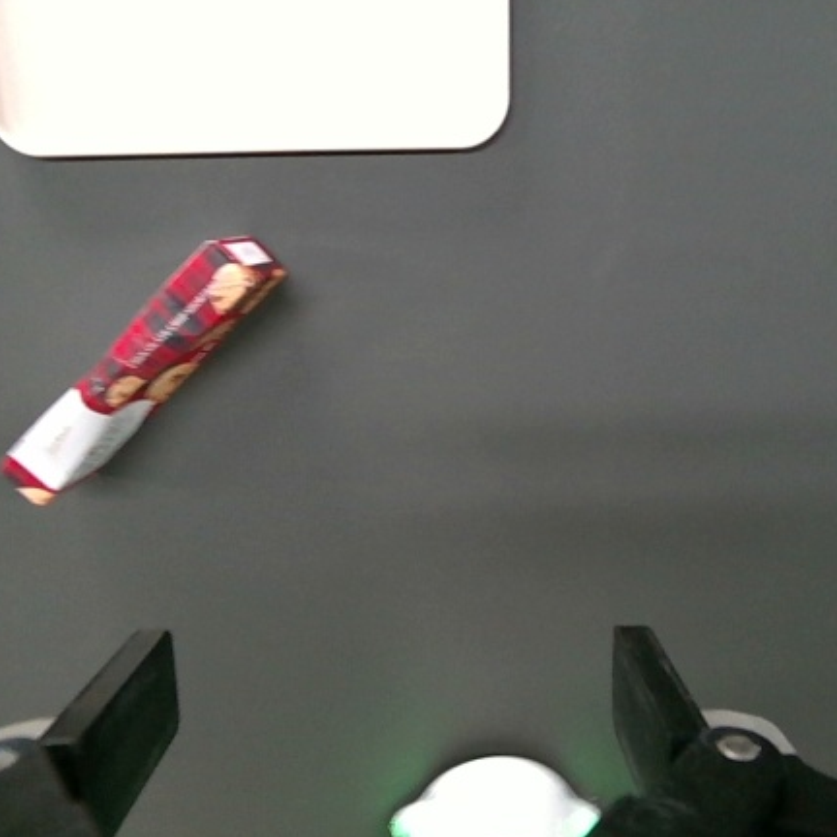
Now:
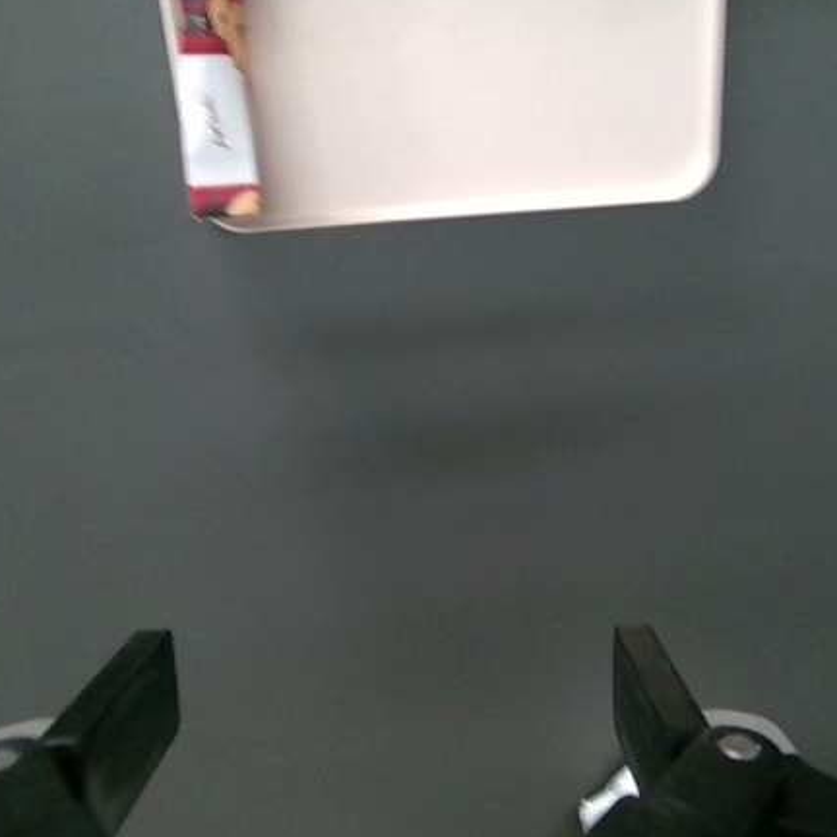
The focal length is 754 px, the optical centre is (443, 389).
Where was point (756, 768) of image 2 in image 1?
on the gripper
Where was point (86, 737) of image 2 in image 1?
on the gripper
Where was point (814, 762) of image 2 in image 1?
on the gripper
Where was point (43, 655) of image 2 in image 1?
out of view
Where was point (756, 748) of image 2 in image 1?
on the gripper
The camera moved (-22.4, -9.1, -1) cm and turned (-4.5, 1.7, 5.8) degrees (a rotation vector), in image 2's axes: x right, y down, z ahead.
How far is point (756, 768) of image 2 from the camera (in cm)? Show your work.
In image 1: it moves with the camera, so can't triangulate
Estimated depth ≈ 9.8 cm
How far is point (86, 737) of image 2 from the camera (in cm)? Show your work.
In image 1: it moves with the camera, so can't triangulate
Estimated depth ≈ 11.3 cm
